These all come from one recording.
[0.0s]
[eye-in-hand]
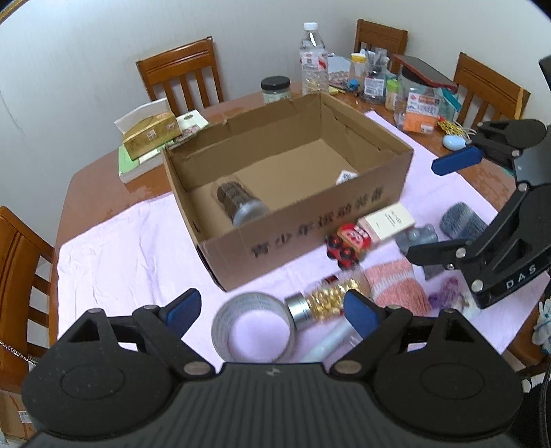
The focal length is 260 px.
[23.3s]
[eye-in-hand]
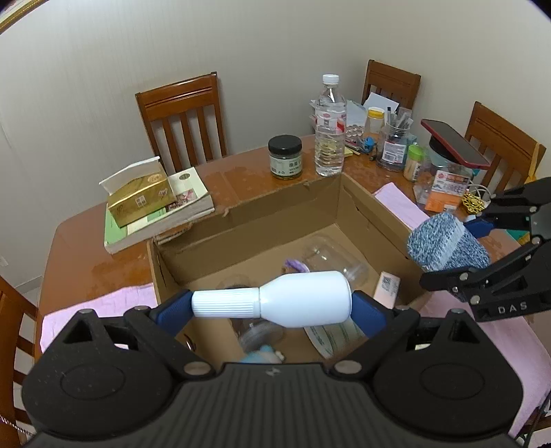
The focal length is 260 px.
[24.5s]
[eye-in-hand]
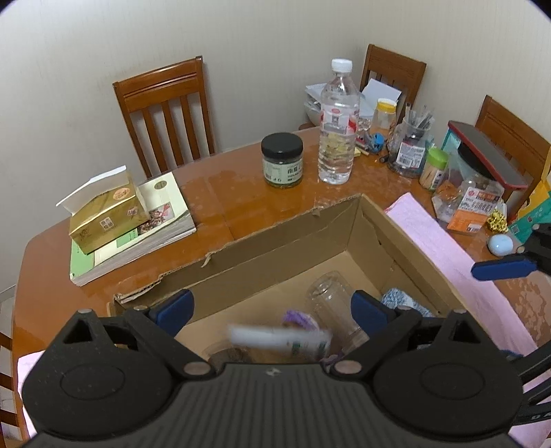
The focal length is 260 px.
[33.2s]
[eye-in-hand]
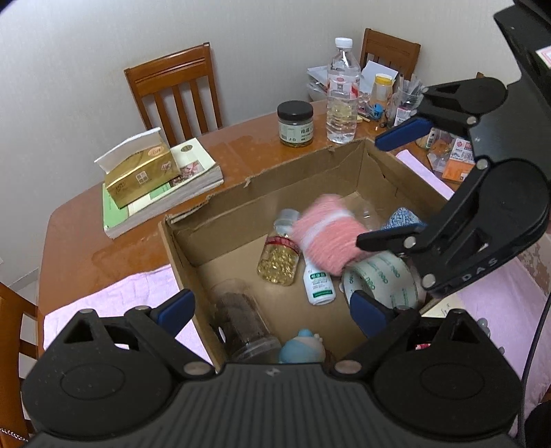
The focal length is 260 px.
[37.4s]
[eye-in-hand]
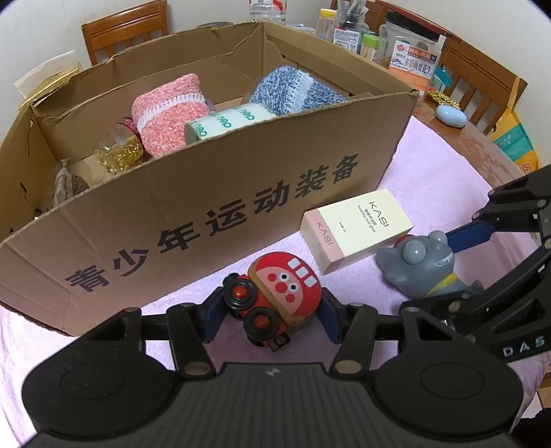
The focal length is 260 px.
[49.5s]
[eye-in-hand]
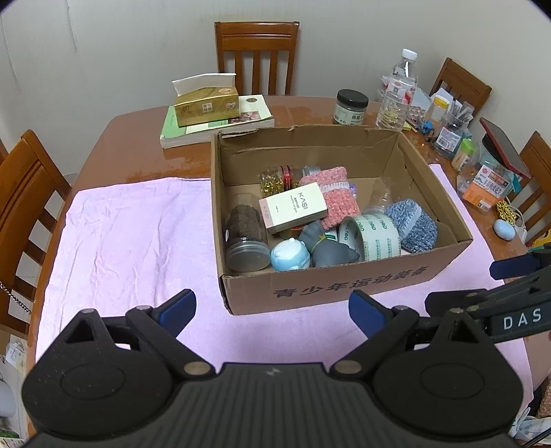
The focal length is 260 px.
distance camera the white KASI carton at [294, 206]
0.308 meters
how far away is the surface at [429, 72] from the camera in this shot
1.102 meters
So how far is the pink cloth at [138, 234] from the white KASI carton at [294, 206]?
0.229 meters
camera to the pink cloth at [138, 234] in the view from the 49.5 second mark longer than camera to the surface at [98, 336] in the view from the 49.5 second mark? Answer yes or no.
yes
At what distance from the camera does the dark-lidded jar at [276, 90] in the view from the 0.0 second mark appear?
0.532 meters
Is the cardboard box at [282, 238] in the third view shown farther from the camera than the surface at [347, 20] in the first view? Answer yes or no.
no
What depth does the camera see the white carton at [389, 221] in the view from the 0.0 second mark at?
0.320 meters
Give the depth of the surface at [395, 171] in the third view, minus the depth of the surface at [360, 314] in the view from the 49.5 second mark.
0.353 meters
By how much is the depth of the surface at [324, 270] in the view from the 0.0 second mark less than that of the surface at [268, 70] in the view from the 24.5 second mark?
0.722 meters
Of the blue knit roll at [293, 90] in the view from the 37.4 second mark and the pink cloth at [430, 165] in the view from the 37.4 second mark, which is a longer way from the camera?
the pink cloth
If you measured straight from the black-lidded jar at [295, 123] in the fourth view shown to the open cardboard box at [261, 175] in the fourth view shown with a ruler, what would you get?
0.222 meters
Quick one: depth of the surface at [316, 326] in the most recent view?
0.284 meters
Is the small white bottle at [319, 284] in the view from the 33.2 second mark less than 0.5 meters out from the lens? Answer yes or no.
yes
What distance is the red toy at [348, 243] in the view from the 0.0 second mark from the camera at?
0.304 meters
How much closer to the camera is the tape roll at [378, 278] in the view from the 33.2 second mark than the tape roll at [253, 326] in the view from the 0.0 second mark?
0.059 meters
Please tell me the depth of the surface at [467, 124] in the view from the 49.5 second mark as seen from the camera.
0.429 meters
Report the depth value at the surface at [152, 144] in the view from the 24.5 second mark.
0.993 meters
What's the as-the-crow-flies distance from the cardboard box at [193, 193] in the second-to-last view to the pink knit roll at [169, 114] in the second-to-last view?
0.122 meters
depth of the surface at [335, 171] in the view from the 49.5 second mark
0.331 meters
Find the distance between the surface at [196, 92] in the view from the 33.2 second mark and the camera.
1.001 meters
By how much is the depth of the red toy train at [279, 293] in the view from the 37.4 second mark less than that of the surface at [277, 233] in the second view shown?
0.256 meters
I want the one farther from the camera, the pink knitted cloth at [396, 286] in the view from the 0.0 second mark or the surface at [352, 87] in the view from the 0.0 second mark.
the surface at [352, 87] in the view from the 0.0 second mark
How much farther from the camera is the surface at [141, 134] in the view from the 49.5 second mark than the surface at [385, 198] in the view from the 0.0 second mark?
0.171 meters
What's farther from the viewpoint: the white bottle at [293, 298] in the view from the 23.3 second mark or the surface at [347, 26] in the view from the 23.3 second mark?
the surface at [347, 26] in the view from the 23.3 second mark
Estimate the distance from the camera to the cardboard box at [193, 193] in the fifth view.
0.107 meters
